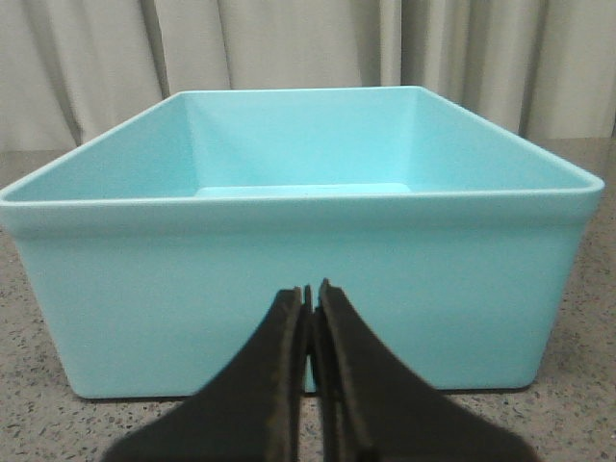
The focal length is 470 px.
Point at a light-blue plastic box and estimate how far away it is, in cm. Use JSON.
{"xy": [161, 235], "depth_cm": 18.2}
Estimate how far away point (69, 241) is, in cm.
18.2
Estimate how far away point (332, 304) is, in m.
0.11
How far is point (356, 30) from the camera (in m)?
0.64
